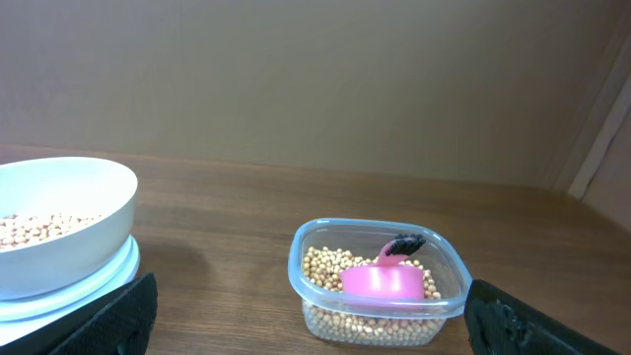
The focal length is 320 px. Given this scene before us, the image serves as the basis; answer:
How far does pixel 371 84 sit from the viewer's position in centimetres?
57.2

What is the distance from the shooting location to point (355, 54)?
1.805 feet

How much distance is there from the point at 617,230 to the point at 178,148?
789mm

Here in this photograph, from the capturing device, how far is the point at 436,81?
57.0 centimetres

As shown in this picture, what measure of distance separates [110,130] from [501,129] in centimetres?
74.6

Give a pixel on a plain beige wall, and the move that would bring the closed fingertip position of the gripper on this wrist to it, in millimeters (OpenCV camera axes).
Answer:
(297, 79), offset (-27, -207, 472)

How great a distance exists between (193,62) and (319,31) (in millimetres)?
224

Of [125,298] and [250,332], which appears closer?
[125,298]

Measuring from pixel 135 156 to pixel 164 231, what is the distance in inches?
10.60

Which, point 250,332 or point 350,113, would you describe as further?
point 350,113

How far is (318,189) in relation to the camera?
1.840ft

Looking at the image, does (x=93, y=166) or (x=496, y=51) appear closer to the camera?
(x=93, y=166)

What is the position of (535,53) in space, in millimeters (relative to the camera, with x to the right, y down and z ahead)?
(389, -214, 551)

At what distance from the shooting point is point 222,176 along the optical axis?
0.574m

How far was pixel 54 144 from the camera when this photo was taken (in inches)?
24.21

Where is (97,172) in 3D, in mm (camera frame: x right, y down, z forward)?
(-236, -5, 348)

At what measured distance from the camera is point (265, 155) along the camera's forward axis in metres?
0.629

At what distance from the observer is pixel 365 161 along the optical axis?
63.6 cm
